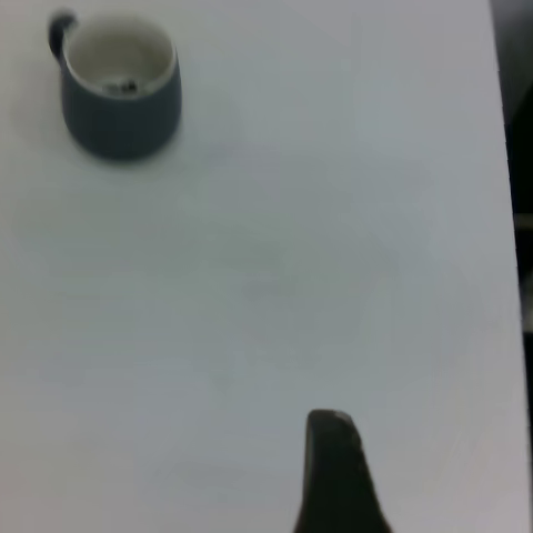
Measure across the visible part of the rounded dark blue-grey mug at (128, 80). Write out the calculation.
Real size ~ 8.9 cm
Endpoints: (61, 91), (179, 72)
Size in pixels = sqrt((179 - 61)**2 + (91 - 72)**2) = 120 px
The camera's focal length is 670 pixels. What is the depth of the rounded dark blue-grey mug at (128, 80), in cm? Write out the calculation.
Distance = focal length * real size / size in pixels = 670 * 8.9 / 120 = 49.7 cm
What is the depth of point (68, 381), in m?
0.476
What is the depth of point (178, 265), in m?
0.516
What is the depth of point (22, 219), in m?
0.518
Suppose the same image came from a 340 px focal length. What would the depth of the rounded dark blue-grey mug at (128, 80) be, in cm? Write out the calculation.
Distance = focal length * real size / size in pixels = 340 * 8.9 / 120 = 25.2 cm
